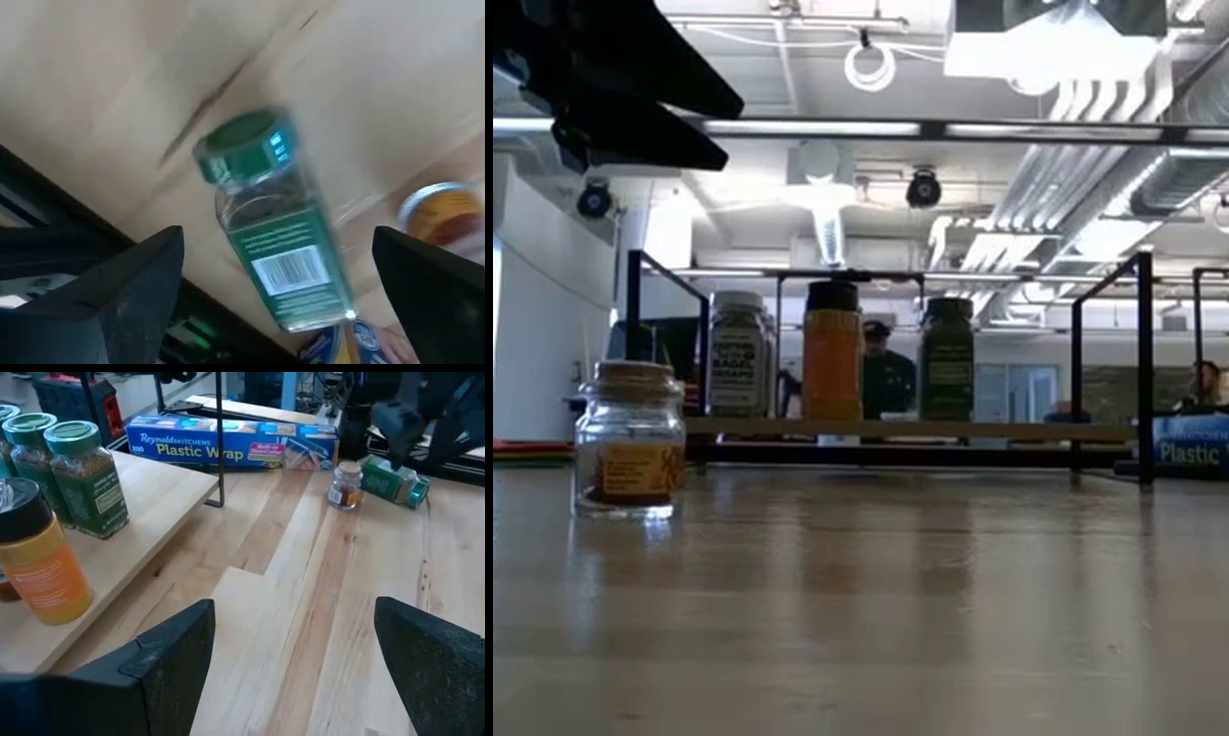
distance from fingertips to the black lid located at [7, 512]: 0.19 m
